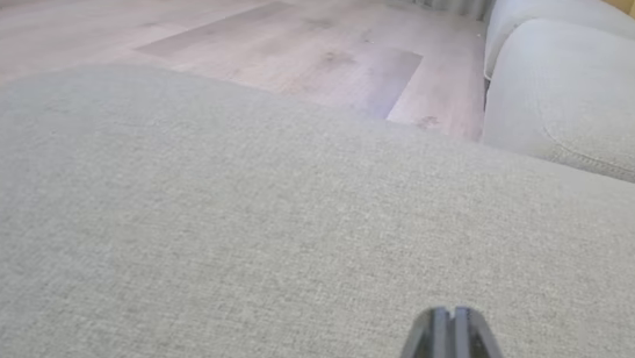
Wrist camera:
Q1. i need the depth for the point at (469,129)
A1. About 1.680 meters.

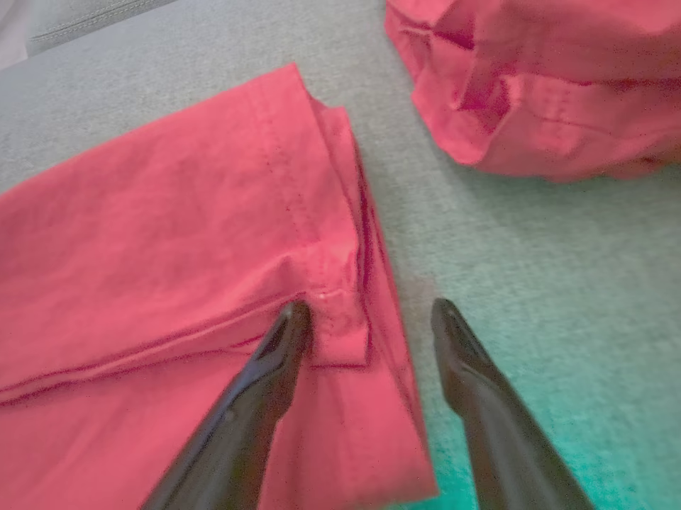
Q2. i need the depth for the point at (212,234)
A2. About 0.105 meters.

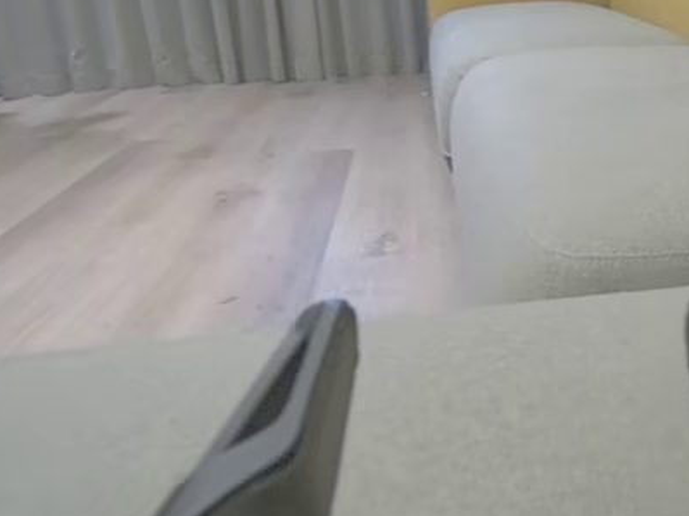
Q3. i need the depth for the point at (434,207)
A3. About 1.891 meters.

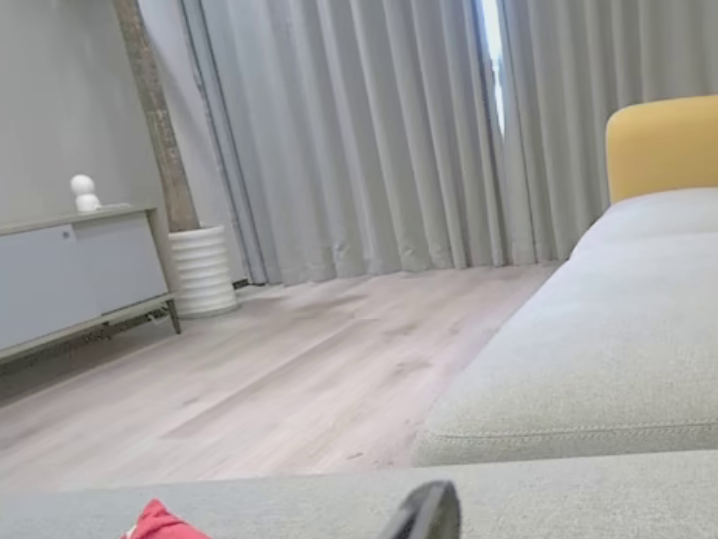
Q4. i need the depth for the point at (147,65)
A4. About 3.674 meters.

